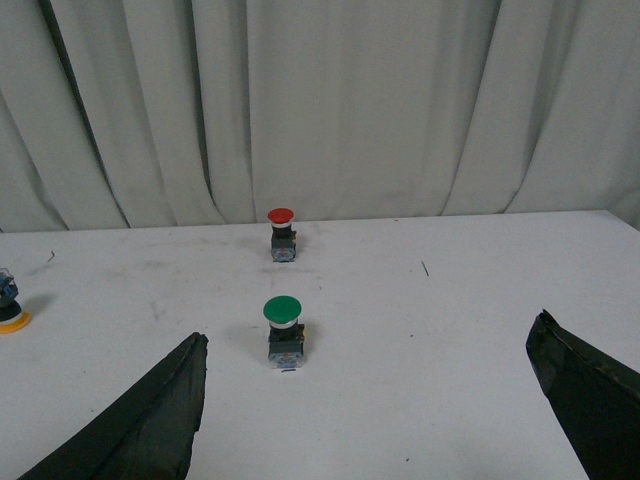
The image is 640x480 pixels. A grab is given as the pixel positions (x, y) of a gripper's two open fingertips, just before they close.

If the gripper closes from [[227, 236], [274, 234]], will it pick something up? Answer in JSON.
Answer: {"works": false, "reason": "finger_hits_object"}

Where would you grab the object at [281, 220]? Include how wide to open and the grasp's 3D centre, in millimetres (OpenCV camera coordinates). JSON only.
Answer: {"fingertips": [[262, 233], [300, 230]], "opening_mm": 57, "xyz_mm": [-59, -19, 593]}

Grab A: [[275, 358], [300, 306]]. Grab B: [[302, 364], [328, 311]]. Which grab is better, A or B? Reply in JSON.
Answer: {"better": "A", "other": "misses"}

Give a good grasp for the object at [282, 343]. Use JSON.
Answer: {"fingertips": [[256, 330], [312, 328]]}

